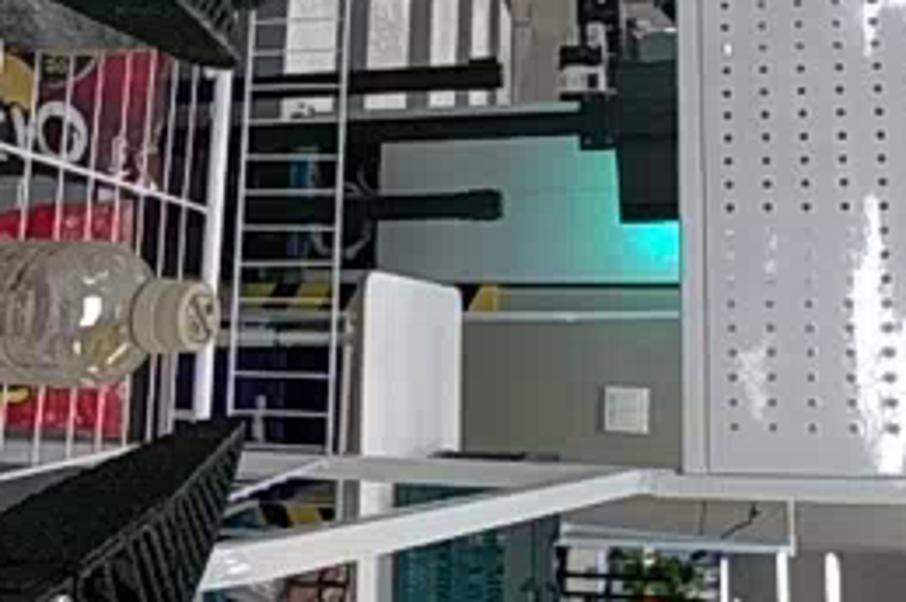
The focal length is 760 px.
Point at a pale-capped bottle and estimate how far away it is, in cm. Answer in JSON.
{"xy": [29, 313], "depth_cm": 29.0}
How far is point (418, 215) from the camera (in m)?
1.791
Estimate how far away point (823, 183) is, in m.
0.503
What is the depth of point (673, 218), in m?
1.581
